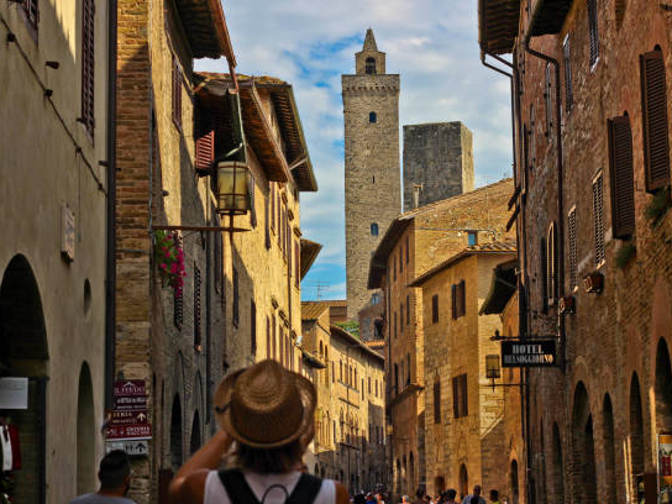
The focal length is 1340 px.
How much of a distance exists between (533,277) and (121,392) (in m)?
11.9

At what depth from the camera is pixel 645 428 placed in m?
14.4

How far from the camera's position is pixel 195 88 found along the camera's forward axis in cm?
2168

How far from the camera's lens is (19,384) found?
33.3 feet

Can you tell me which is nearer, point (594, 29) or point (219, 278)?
point (594, 29)

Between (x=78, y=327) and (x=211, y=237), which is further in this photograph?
(x=211, y=237)

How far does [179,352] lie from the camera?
19.3 meters

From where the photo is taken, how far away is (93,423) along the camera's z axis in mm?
13240

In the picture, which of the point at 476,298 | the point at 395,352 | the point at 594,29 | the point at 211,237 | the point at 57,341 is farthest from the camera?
the point at 395,352

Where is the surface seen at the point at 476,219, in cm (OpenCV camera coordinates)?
(516, -120, 4932)

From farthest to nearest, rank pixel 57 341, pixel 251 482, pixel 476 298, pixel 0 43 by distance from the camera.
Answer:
pixel 476 298 → pixel 57 341 → pixel 0 43 → pixel 251 482

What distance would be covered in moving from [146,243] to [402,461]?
3754 centimetres

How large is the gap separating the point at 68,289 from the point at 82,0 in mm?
2770

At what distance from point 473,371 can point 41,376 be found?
30344 mm

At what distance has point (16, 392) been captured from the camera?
10131 mm

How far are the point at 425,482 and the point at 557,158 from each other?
87.1ft

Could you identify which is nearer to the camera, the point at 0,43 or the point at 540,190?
the point at 0,43

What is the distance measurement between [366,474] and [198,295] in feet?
173

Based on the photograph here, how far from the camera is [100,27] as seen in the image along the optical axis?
13858 millimetres

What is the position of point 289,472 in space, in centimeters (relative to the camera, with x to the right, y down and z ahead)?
(-13, 63, 381)

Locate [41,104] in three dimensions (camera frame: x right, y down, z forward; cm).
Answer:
(-227, -114, 1036)

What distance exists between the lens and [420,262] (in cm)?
4862

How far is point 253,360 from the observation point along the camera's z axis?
96.1ft
